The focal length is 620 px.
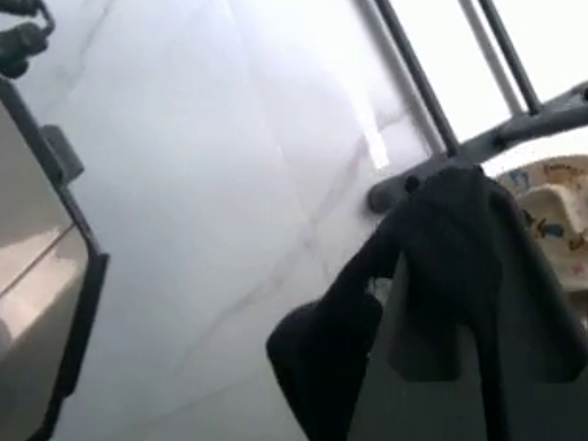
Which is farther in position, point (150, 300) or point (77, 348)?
point (150, 300)

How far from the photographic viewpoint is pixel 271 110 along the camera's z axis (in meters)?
0.818

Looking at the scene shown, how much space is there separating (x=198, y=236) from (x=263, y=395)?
21.9 cm

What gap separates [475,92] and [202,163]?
38.9cm

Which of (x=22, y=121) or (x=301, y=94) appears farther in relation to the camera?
(x=301, y=94)

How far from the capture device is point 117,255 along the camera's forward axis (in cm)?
79.2

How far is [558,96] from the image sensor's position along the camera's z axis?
0.868 metres

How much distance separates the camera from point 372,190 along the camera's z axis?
832mm

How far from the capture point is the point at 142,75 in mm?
793

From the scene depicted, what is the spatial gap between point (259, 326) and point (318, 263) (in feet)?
0.361

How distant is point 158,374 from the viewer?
80.0 centimetres

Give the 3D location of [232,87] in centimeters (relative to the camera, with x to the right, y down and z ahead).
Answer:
(-7.4, -16.9, 81.0)

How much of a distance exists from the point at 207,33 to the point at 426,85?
0.287 meters

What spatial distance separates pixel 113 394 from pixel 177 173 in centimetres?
27.2

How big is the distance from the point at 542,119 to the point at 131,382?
58.7 cm

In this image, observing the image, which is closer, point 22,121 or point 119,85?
point 22,121

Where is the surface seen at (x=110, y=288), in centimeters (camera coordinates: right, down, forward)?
(-21.2, 7.9, 79.0)

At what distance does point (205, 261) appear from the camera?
2.655ft

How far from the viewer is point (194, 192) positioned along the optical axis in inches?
31.71

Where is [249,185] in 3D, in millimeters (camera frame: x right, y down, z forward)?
(-52, -46, 815)

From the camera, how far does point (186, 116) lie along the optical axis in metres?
0.802
